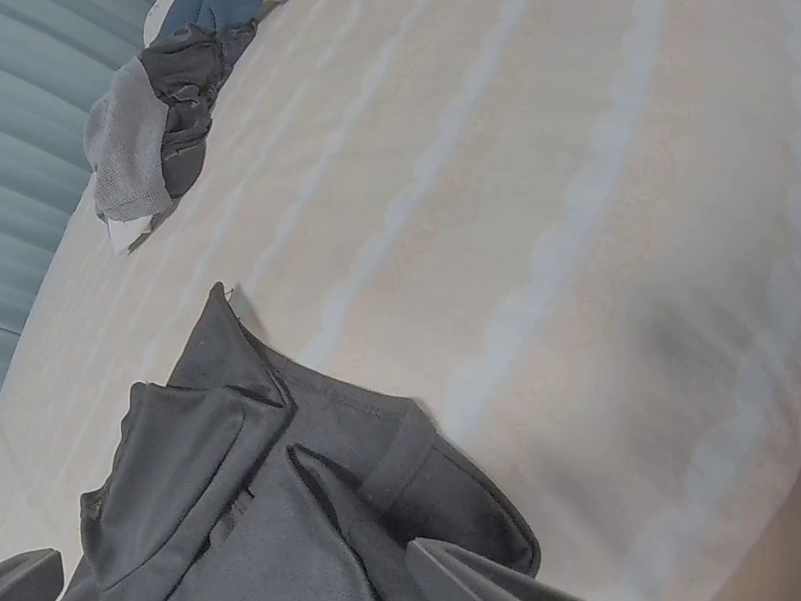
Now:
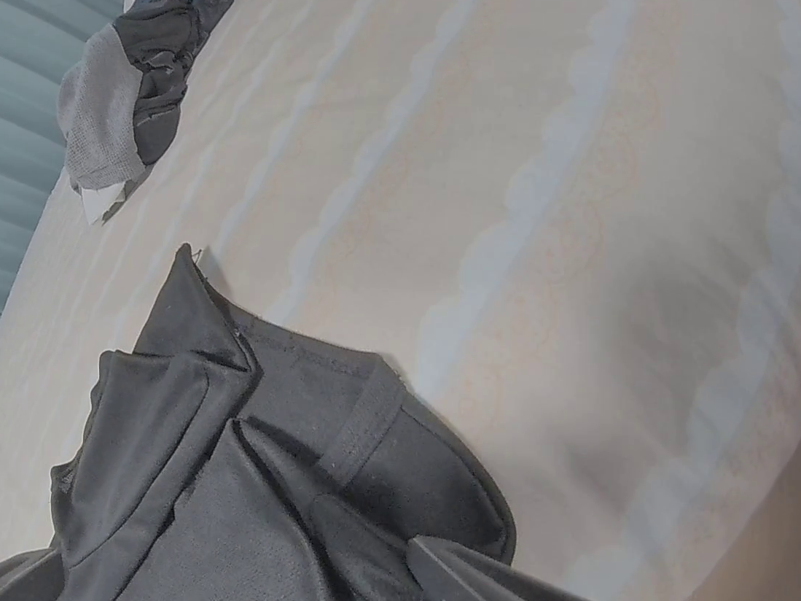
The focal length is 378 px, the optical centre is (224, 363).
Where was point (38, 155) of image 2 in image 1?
[58, 177]
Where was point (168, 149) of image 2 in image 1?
[195, 184]
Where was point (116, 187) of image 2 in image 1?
[144, 219]
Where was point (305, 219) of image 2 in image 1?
[337, 268]
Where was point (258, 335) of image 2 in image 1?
[291, 376]
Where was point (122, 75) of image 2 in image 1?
[149, 109]
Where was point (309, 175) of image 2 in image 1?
[340, 224]
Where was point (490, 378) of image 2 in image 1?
[510, 430]
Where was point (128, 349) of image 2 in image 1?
[162, 382]
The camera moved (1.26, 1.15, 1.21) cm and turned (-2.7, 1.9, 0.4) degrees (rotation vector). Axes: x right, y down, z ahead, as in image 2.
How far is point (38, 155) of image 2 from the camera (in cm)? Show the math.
In image 1: (58, 177)
Lens distortion: too large to triangulate
Estimated depth ≈ 131.3 cm
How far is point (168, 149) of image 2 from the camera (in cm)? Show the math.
In image 1: (195, 184)
Lens distortion: too large to triangulate
Estimated depth ≈ 34.5 cm
